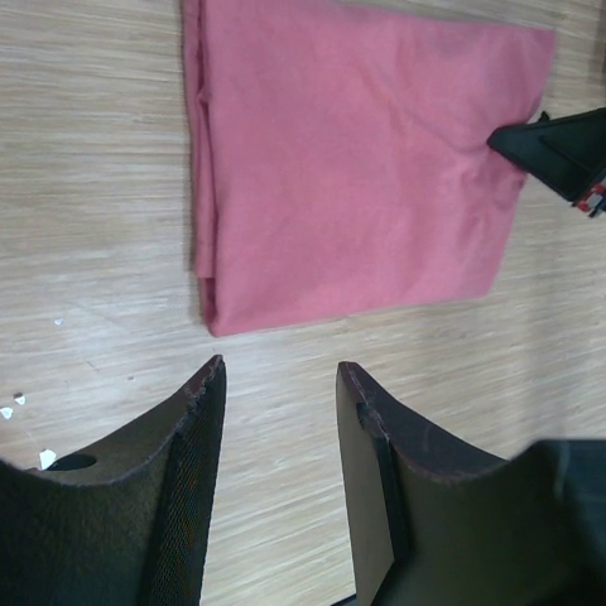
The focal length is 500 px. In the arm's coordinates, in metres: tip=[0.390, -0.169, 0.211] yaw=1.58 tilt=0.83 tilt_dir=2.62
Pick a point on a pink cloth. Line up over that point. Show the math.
Pink cloth: at (351, 188)
Spot straight below the gripper: (138, 283)
Offset right in the image ≈ 0.142 m
Offset up in the image ≈ 0.062 m
Image right, in the arm's axes = (cos(yaw), sin(yaw)) = (cos(1.58), sin(1.58)) = (-0.009, 1.000)
Image up, in the arm's axes = (-sin(yaw), cos(yaw)) = (-1.000, -0.009)
Move = offset right × image right + offset up × image up = 0.142 × (-0.009, 1.000) + 0.062 × (-1.000, -0.009) = (-0.063, 0.141) m
Goal = tip + move = (0.390, -0.169) + (-0.063, 0.141) = (0.327, -0.028) m
Distance to move = √((-0.063)² + 0.141²) = 0.154 m
Already lined up (within 0.02 m)? 0.154 ≥ 0.02, so no
